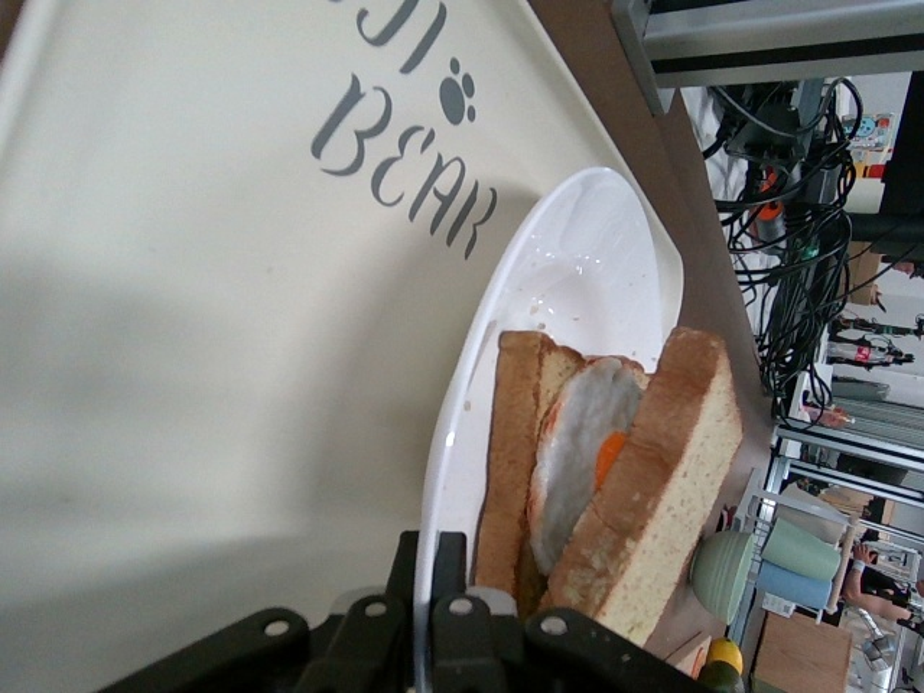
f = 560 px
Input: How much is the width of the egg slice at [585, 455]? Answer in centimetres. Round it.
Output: About 2 cm, judging by the image.
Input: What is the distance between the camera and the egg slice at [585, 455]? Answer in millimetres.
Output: Maybe 194 mm.
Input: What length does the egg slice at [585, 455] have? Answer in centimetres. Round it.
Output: 7 cm, roughly.
